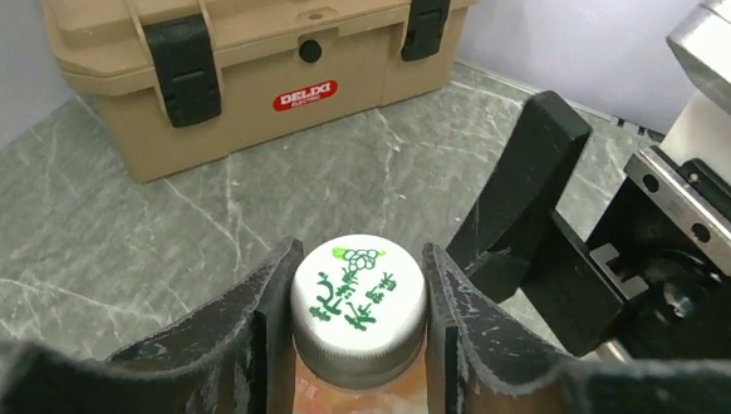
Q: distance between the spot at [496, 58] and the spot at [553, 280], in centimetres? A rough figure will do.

65cm

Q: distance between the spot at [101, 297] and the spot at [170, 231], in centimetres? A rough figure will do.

9cm

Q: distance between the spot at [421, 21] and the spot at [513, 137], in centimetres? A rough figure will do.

43cm

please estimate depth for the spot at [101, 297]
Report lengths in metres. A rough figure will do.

0.52m

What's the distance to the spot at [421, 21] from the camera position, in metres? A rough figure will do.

0.57m

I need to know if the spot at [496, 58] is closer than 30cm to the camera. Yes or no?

No

